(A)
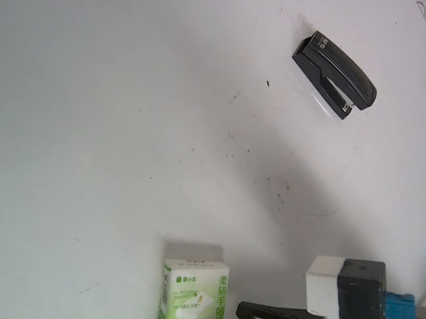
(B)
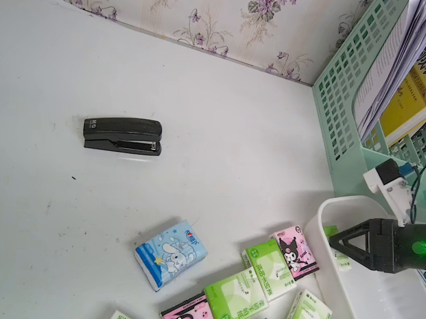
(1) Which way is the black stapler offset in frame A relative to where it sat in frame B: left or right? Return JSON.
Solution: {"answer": "right"}
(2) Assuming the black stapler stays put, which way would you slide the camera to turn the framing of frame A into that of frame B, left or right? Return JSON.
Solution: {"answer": "right"}
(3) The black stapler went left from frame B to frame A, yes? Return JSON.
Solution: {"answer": "no"}
